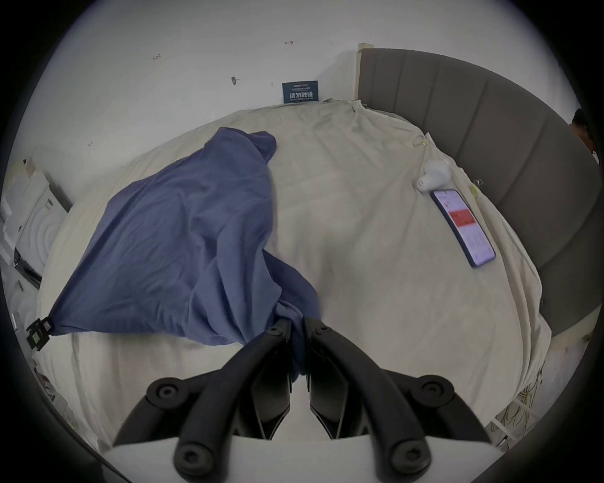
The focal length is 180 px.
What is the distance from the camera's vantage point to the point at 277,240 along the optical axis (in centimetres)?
24.0

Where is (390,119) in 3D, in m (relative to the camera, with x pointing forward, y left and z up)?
(0.434, -0.280, 0.389)

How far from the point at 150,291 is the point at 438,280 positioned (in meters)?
0.40

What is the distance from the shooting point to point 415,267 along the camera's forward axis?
0.20 m

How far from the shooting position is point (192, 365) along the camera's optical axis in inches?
6.05

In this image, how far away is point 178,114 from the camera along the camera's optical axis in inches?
23.44

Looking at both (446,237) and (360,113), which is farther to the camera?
(360,113)

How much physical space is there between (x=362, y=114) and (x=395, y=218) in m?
0.46

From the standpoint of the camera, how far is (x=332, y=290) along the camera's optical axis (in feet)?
0.65

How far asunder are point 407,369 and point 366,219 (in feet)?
0.67

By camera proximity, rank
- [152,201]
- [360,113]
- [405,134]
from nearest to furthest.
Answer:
[152,201]
[405,134]
[360,113]

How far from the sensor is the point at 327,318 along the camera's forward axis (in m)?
0.18

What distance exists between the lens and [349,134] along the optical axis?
40.4 cm

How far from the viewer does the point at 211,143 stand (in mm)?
321

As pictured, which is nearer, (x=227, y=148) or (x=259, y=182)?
(x=259, y=182)

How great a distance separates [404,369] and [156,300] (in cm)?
32.1

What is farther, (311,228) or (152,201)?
(152,201)

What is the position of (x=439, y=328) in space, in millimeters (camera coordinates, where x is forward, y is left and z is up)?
(160, -168, -106)

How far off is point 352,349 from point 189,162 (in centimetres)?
45.6

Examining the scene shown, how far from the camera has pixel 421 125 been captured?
37.2 cm

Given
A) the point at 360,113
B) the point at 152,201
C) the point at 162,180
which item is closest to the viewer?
the point at 152,201

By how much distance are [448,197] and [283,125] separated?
1.590 feet

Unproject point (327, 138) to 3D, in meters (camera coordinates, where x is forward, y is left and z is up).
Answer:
(0.397, -0.063, 0.260)
